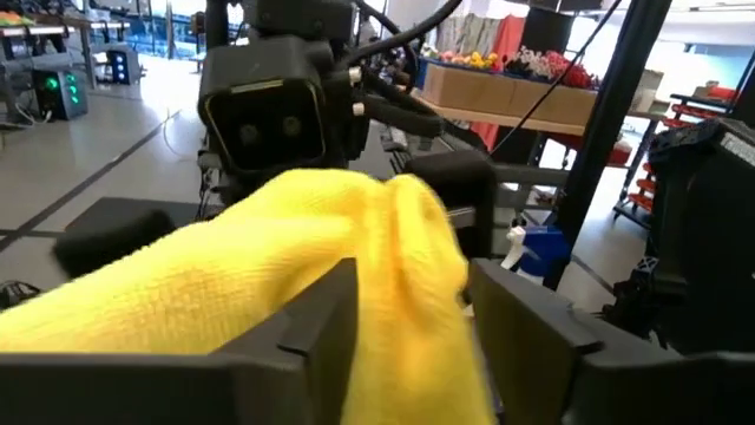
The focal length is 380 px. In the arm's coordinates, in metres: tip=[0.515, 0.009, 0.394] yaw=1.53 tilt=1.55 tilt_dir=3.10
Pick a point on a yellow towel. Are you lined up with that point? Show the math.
Yellow towel: at (271, 260)
Where the gripper would land if lowered vertically: (411, 305)
Gap right in the picture ≈ -0.040 m
Gap up in the picture ≈ -0.002 m
Picture right, in the arm's axes = (cos(yaw), sin(yaw)) = (cos(1.53), sin(1.53)) = (0.041, 0.999)
Picture up, in the arm's axes = (-sin(yaw), cos(yaw)) = (-0.999, 0.041)
Move = gap right × picture right + gap up × picture up = -0.040 × (0.041, 0.999) + (-0.002) × (-0.999, 0.041) = (0.000, -0.040) m
Goal = tip + move = (0.515, 0.009) + (0.000, -0.040) = (0.515, -0.031) m
Length of the move = √(0.000² + (-0.040)²) = 0.040 m
Lined up (within 0.02 m)? 0.040 ≥ 0.02, so no
